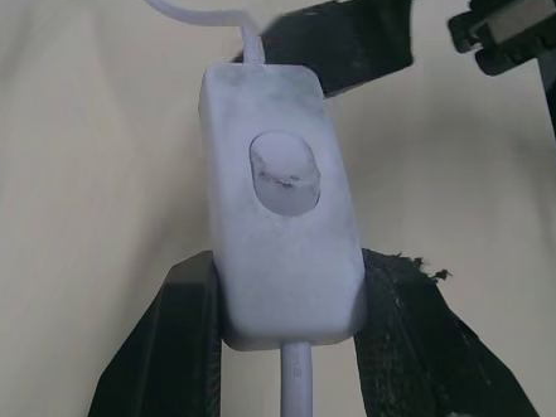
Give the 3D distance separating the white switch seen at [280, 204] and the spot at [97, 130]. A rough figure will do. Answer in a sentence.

It comes to 0.20 meters.

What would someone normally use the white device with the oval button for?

switching something on or off

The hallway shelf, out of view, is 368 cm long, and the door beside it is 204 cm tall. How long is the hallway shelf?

The hallway shelf is 368 cm long.

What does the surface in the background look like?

a plain, pale, off-white surface

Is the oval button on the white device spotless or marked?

It is marked with some dark smudges.

